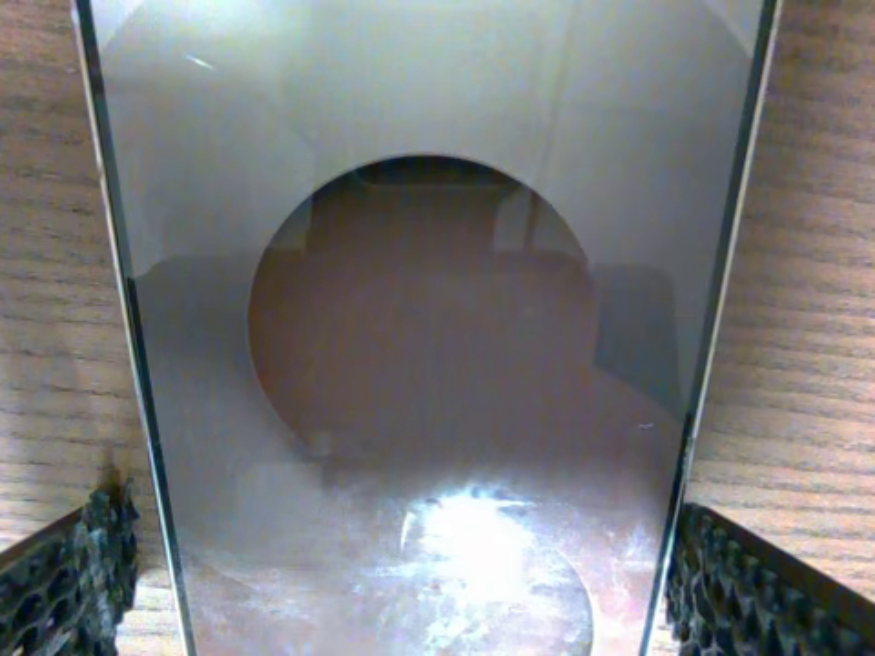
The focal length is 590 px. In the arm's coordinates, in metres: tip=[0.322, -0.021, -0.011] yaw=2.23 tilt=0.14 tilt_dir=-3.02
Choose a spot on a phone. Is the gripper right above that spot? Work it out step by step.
Phone: pixel (425, 181)
Going straight down, the gripper lands at: (404, 530)
Error right in the picture ≈ 0.001 m
Error up in the picture ≈ 0.056 m
Picture right, in the arm's axes = (cos(yaw), sin(yaw)) = (cos(2.23), sin(2.23)) = (-0.612, 0.790)
Picture up, in the arm's axes = (-sin(yaw), cos(yaw)) = (-0.790, -0.612)
Move = error right × picture right + error up × picture up = 0.001 × (-0.612, 0.790) + 0.056 × (-0.790, -0.612) = (-0.045, -0.033) m
New position = tip + move = (0.322, -0.021) + (-0.045, -0.033) = (0.277, -0.054) m
Length of the move = √((-0.045)² + (-0.033)²) = 0.056 m
Lined up (within 0.02 m)? 0.056 ≥ 0.02, so no
